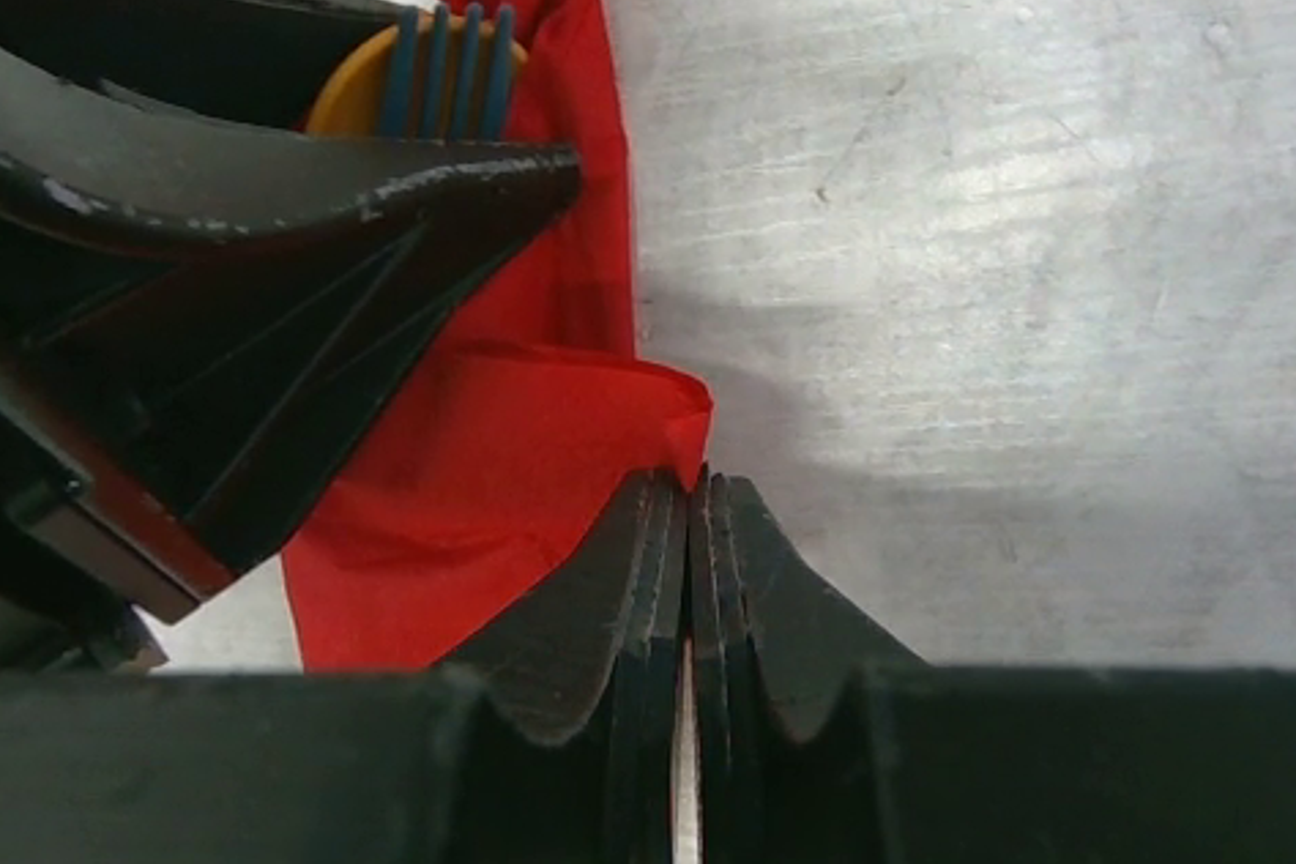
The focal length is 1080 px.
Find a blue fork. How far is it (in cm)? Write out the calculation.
Location: (414, 97)
Edge pixels: (388, 69), (511, 74)
Size in the image = √((511 - 388)² + (74 - 69)²) = 123 px
Real size ≈ 1.8 cm
Distance from the camera = focal length · real size / size in the image = 1080 · 1.8 / 123 = 15.8 cm
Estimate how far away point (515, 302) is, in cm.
16.7
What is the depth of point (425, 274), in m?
0.144
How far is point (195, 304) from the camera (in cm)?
10.9
